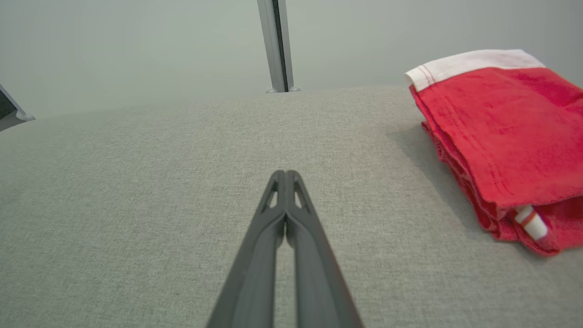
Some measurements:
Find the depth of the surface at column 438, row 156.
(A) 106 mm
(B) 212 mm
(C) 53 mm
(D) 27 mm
(B) 212 mm
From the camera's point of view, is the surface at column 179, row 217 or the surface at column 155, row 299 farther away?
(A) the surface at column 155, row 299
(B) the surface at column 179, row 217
(B) the surface at column 179, row 217
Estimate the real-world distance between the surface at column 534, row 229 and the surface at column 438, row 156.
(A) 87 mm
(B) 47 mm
(A) 87 mm
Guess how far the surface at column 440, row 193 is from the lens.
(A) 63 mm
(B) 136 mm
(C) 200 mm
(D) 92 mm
(C) 200 mm
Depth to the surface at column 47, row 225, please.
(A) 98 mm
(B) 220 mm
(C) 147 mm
(B) 220 mm
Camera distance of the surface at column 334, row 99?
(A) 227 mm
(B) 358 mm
(B) 358 mm
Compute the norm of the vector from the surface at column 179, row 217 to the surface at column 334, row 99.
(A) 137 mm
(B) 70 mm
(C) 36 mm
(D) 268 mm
(D) 268 mm
